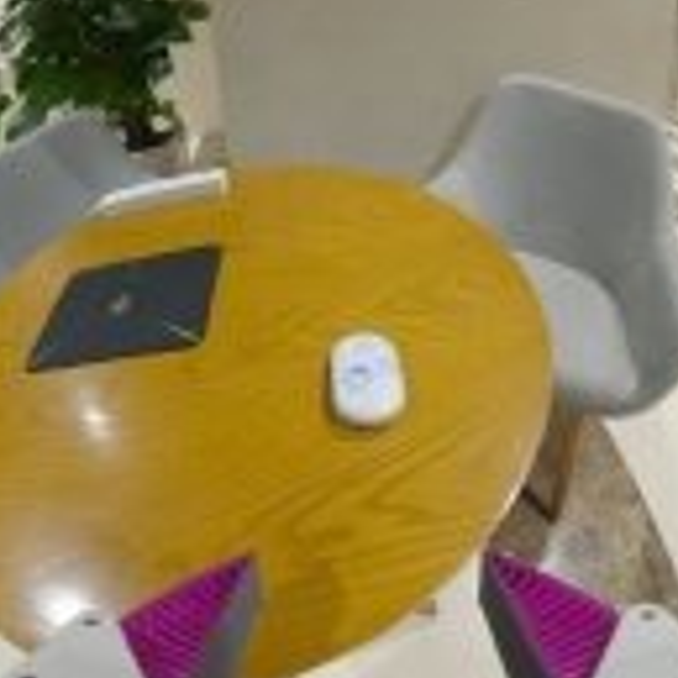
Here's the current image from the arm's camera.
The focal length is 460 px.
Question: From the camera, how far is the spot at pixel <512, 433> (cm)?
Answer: 36.8 centimetres.

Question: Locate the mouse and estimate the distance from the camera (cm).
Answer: <370, 381>, 38.6 centimetres

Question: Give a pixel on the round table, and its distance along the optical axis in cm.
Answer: <155, 486>, 35.2 centimetres

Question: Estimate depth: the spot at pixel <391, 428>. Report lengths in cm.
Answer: 38.1 centimetres.

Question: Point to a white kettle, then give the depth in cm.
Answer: I can't see the white kettle here.

